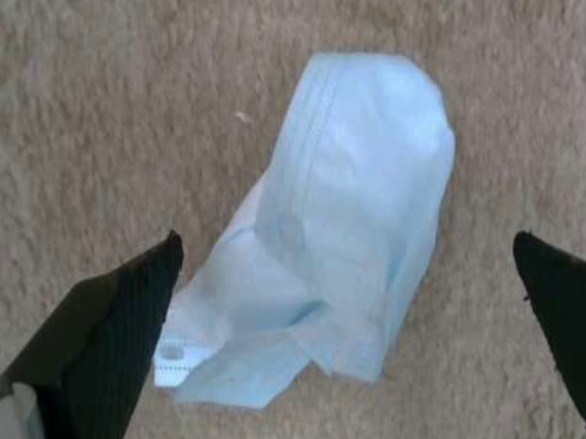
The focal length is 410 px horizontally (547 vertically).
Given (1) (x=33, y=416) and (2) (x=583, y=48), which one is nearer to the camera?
(1) (x=33, y=416)

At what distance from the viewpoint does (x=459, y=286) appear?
14.5cm

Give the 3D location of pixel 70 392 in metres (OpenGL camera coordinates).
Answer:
(-0.039, -0.023, -0.072)

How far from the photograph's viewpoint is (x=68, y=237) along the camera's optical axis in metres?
0.147

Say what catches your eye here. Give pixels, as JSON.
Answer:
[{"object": "crumpled pale blue pleated tissue", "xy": [334, 258]}]

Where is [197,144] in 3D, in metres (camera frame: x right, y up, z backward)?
(-0.033, 0.019, -0.144)

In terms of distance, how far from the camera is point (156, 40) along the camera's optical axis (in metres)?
0.143

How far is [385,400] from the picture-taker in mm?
149

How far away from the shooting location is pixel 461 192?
14.4 cm

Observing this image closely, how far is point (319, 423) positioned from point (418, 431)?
0.038 metres

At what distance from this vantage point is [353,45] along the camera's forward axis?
0.142 meters

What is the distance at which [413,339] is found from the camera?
0.147 m

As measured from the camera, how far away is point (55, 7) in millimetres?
143

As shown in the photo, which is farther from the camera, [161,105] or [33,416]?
[161,105]

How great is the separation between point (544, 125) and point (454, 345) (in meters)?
0.068

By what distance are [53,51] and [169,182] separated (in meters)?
0.050

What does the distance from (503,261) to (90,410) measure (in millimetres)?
135
